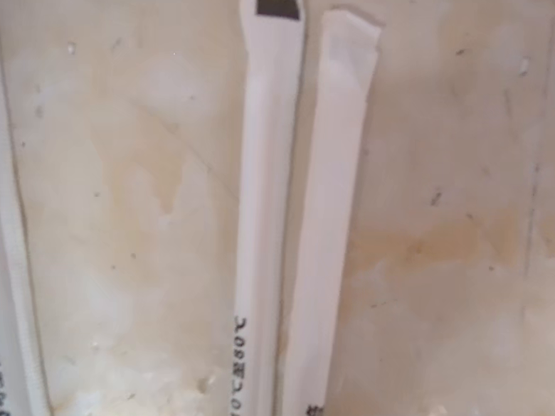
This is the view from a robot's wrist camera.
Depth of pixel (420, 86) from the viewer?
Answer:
about 11.6 cm
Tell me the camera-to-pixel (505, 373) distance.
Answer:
about 11.8 cm
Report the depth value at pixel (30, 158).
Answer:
about 11.6 cm
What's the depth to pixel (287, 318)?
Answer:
about 11.8 cm
